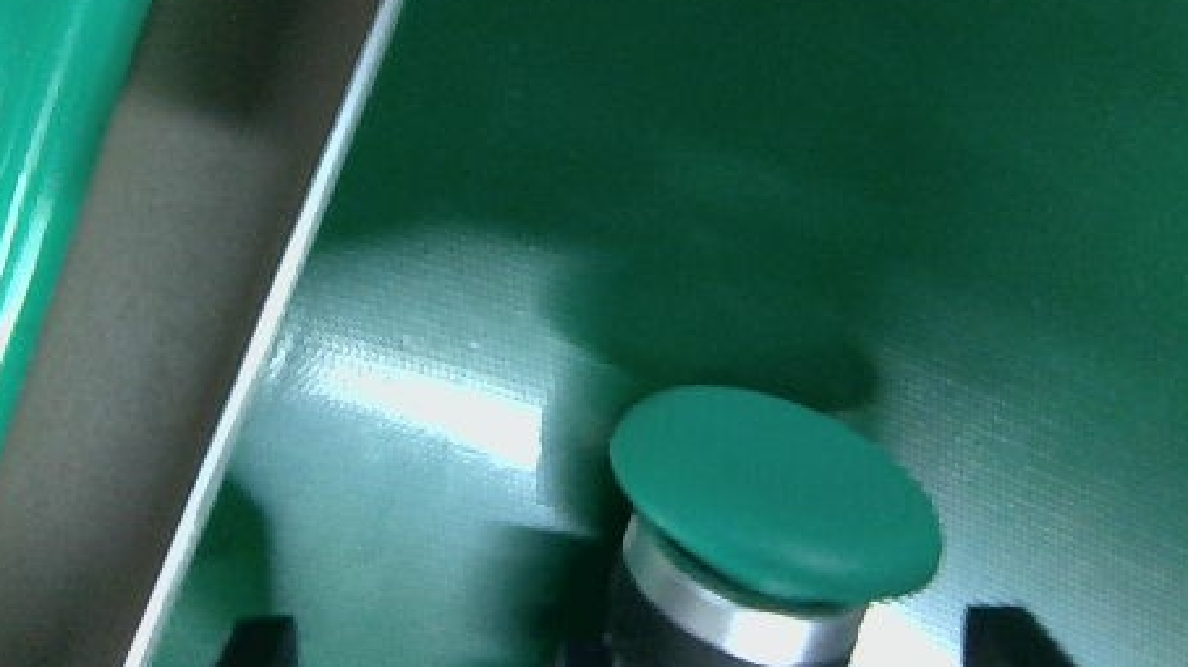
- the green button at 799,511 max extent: 3.8 centimeters.
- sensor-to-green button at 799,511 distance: 13.2 centimeters.
